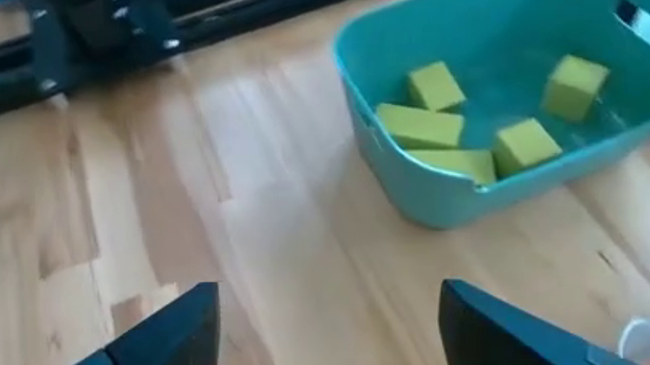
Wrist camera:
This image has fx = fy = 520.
Input: What's the spacing between the jaw tips and the green bin located at (x=436, y=209)?
1. 21.9 centimeters
2. 15.6 centimeters
Output: 1
